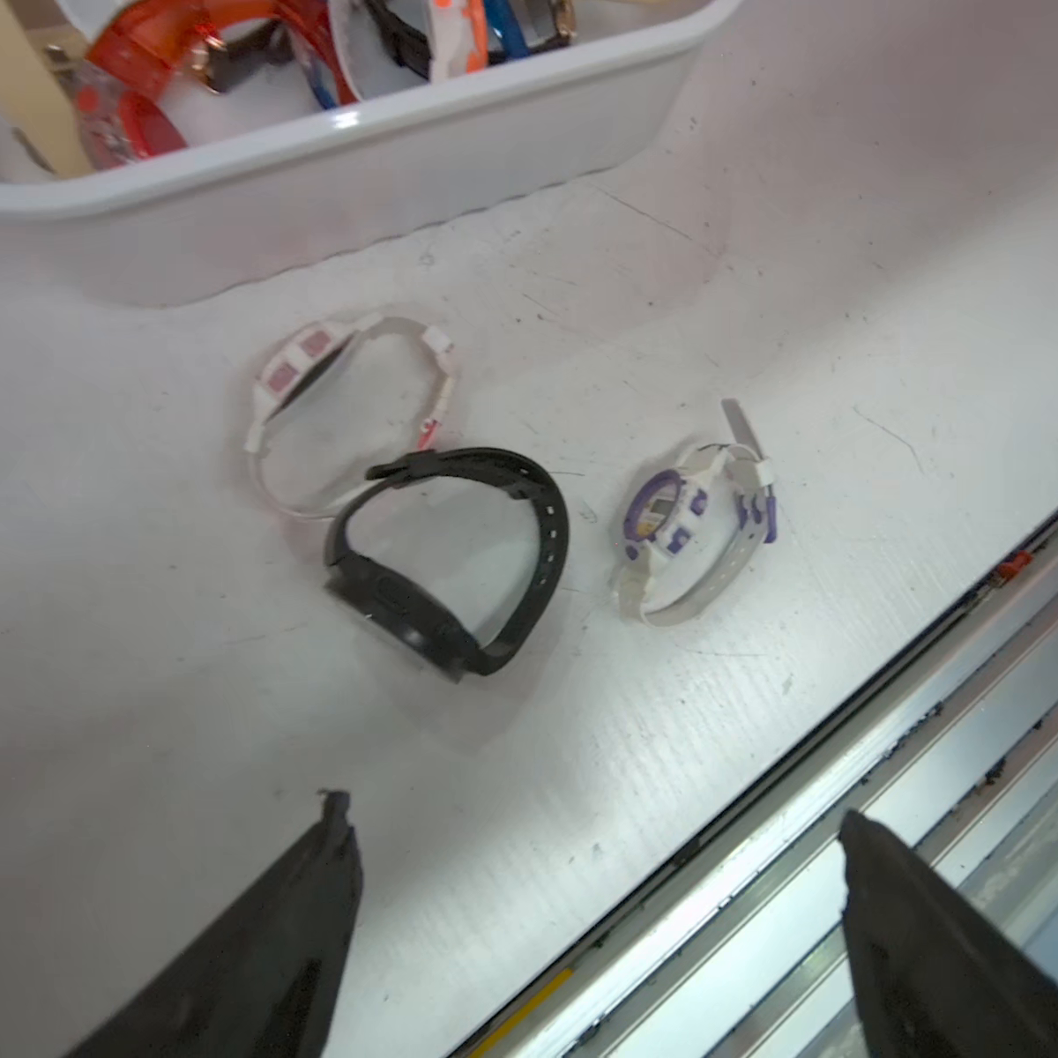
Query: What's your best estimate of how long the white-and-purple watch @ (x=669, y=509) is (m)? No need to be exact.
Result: About 0.07 meters.
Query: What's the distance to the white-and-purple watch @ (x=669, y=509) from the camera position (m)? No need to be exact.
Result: About 0.18 meters.
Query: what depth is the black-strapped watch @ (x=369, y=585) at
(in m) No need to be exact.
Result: About 0.15 meters.
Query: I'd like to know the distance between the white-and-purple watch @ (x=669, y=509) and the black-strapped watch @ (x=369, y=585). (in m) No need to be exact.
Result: About 0.09 meters.
